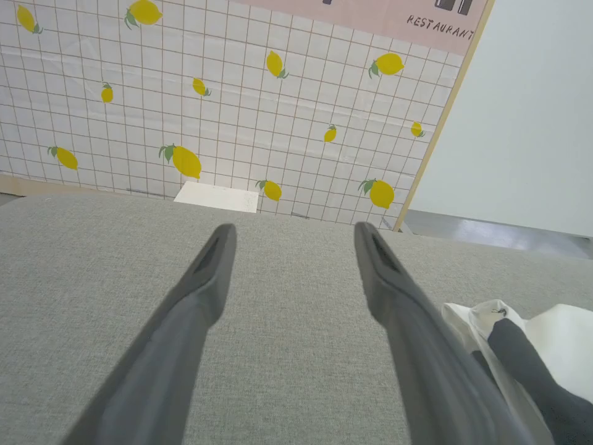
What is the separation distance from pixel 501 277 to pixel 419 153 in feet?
1.917

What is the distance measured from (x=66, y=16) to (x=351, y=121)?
0.746 meters

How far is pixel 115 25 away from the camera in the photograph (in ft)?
2.196

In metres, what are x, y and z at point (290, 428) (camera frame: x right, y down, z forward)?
(-0.004, 0.128, 0.191)

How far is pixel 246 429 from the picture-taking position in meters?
0.185

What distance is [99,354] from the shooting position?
20.4 centimetres

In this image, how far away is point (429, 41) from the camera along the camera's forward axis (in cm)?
74.2

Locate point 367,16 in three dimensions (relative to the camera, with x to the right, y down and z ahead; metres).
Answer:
(0.170, -0.491, 0.705)

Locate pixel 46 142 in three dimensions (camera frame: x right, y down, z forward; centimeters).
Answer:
(-71.6, -22.9, 81.1)

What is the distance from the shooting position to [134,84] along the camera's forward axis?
0.745 meters

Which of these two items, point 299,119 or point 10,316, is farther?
point 299,119

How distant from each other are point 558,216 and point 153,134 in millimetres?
1569

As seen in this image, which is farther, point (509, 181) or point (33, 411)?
point (509, 181)

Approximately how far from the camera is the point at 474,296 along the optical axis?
0.341 metres

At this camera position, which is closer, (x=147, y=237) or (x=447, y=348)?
(x=447, y=348)

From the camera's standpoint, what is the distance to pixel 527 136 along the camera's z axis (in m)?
1.071

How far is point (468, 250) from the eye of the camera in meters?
0.438

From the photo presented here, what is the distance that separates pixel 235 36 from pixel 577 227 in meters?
1.553

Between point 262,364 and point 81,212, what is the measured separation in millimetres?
288

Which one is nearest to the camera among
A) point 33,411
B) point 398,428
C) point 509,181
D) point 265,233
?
point 33,411

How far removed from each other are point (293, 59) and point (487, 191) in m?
0.911

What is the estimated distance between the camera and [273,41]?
2.353 ft

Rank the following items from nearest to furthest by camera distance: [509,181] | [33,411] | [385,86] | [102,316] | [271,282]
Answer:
[33,411] → [102,316] → [271,282] → [385,86] → [509,181]
